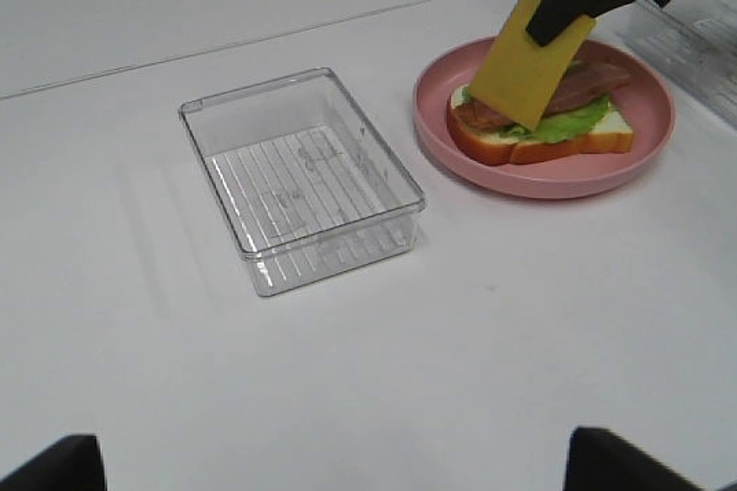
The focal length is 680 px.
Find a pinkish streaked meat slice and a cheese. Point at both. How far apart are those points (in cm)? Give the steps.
Pinkish streaked meat slice: at (587, 81), depth ~ 56.4 cm
Cheese: at (517, 79), depth ~ 52.4 cm
Gap across the image ~ 6.9 cm
Depth gap = 56.4 - 52.4 = 4.0 cm
Straight-line distance = sqrt(gap across the image**2 + depth gap**2) = sqrt(6.9**2 + 4.0**2) = 8.0 cm
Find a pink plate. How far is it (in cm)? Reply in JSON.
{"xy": [645, 102], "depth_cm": 57.0}
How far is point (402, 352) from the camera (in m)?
0.440
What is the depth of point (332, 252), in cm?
46.9
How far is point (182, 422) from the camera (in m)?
0.412
